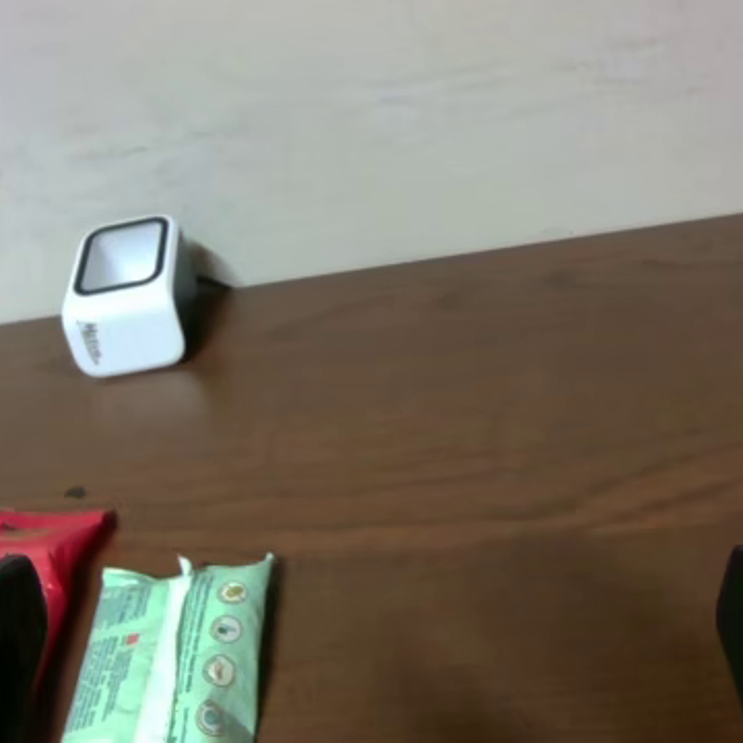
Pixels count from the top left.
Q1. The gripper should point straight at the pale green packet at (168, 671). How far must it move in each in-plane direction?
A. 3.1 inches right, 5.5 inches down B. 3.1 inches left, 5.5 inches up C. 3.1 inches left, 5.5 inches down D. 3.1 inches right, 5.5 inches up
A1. C

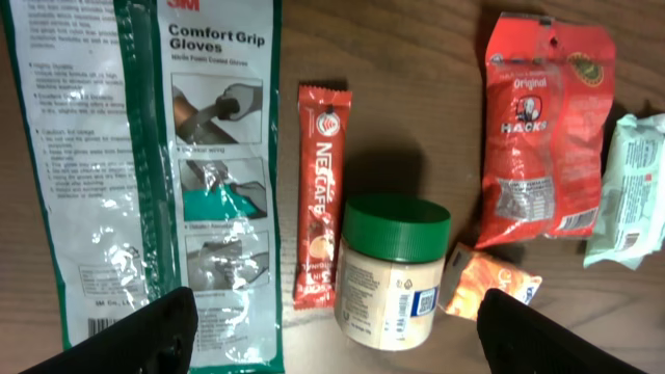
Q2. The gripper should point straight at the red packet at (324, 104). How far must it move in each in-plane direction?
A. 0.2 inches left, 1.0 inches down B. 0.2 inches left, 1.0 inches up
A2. B

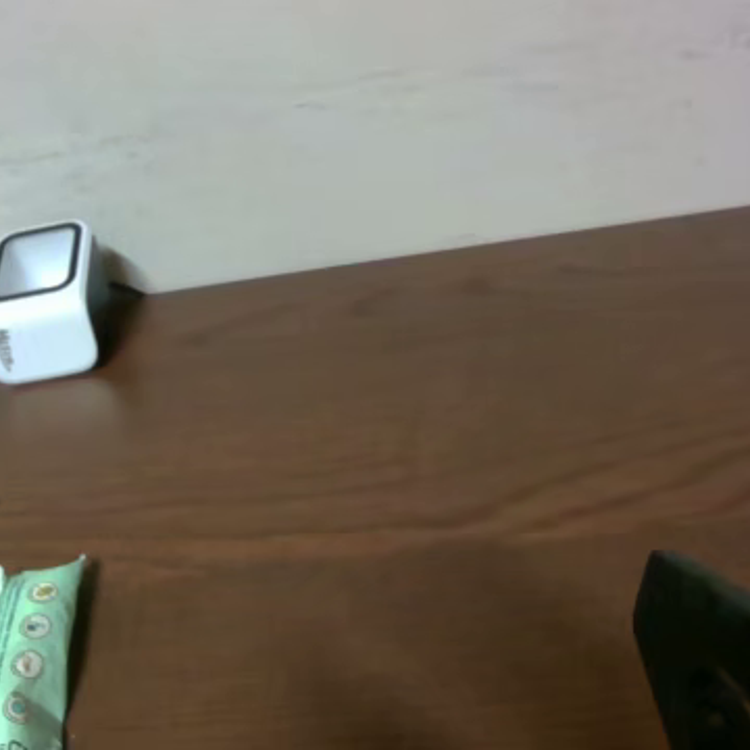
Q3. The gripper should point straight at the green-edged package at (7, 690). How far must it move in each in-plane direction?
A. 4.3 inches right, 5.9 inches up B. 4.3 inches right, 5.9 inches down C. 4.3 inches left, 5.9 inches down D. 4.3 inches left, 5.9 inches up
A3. C

